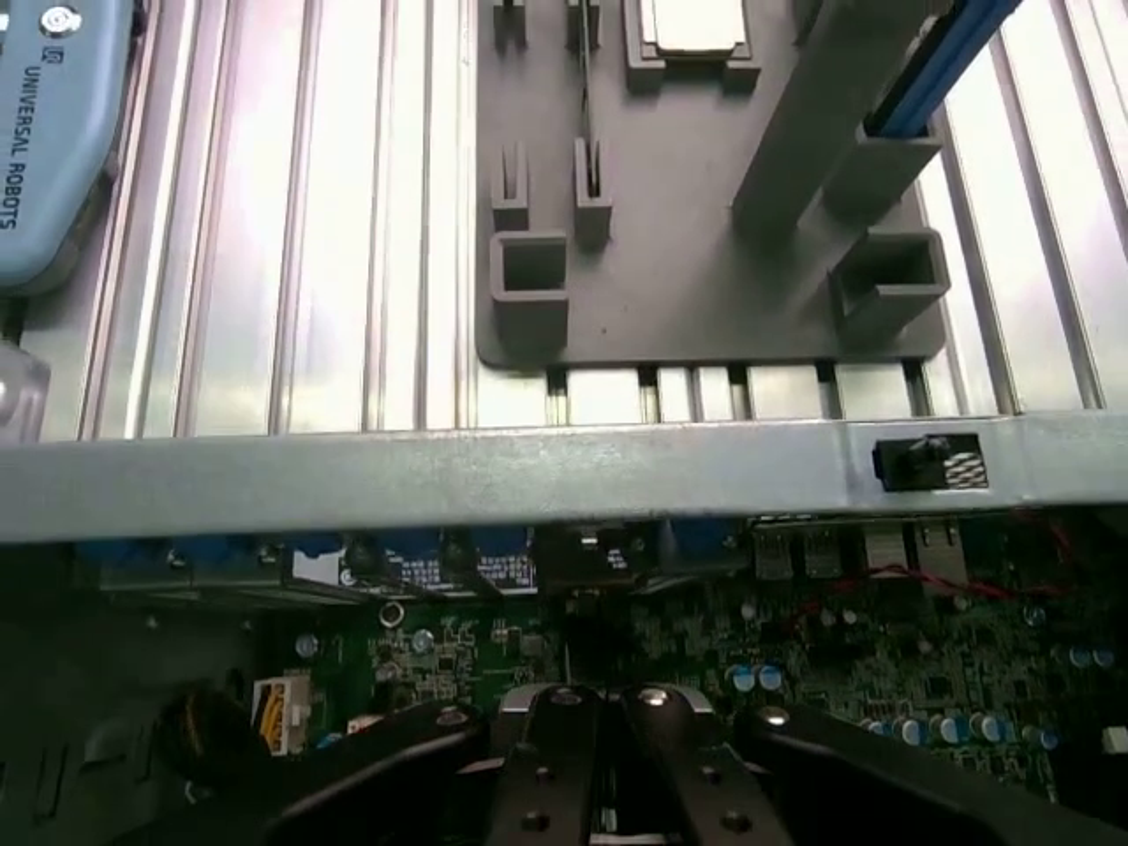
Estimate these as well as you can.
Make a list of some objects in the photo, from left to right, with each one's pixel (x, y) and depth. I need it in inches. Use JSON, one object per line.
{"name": "blue plastic part", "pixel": [62, 97], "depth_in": 12.1}
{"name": "blue plastic part", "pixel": [111, 552], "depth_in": 5.6}
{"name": "blue plastic part", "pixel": [196, 549], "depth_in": 5.6}
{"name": "blue plastic part", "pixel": [311, 545], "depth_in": 5.7}
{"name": "blue plastic part", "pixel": [406, 543], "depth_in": 5.7}
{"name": "blue plastic part", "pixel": [490, 541], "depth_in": 5.7}
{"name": "blue plastic part", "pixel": [695, 538], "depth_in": 5.8}
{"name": "blue plastic part", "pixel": [742, 677], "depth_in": 9.6}
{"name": "blue plastic part", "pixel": [771, 677], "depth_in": 9.6}
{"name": "blue plastic part", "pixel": [910, 730], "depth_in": 9.4}
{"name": "blue plastic part", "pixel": [926, 90], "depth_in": 10.6}
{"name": "blue plastic part", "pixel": [954, 730], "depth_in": 9.5}
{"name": "green circuit board", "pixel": [991, 684], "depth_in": 9.9}
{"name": "blue plastic part", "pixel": [1081, 658], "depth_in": 9.7}
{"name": "blue plastic part", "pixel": [1104, 658], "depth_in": 9.7}

